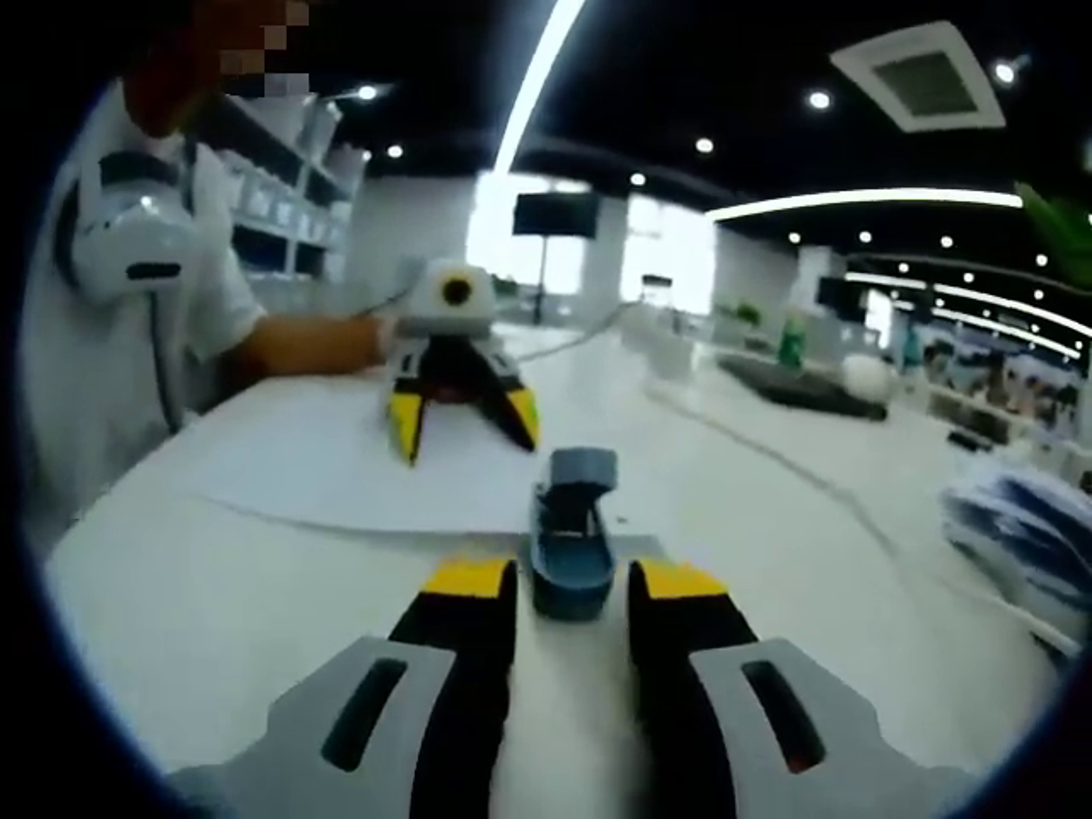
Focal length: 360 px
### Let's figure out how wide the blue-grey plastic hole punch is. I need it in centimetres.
3

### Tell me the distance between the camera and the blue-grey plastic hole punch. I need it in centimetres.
12

